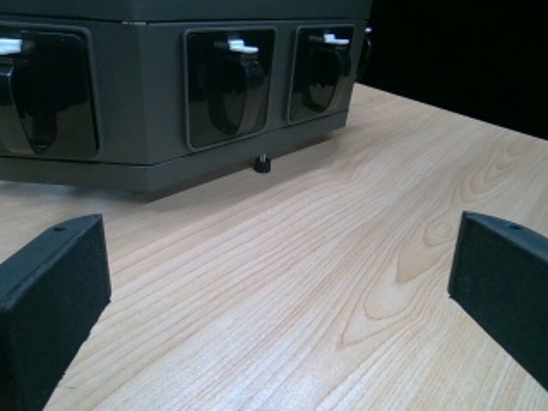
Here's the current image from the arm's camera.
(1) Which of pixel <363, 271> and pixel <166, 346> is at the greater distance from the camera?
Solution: pixel <363, 271>
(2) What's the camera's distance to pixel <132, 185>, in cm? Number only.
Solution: 27.2
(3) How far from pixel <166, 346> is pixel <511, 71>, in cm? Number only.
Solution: 86.0
